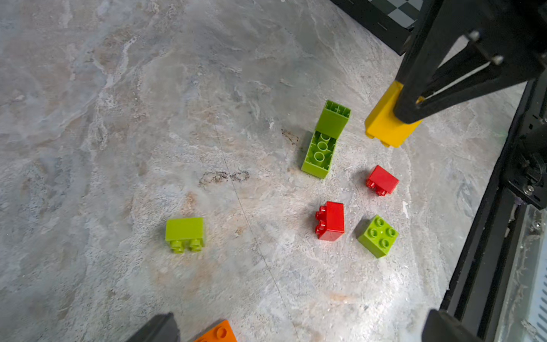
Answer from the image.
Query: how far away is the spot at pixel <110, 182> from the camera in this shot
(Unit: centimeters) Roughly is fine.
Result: ~29 centimeters
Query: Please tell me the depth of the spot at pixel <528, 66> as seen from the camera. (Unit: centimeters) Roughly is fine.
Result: ~14 centimeters
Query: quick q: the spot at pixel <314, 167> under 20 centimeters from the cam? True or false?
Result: false
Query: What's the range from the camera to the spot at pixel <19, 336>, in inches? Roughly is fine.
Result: ~9 inches
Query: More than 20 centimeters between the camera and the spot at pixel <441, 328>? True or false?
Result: false
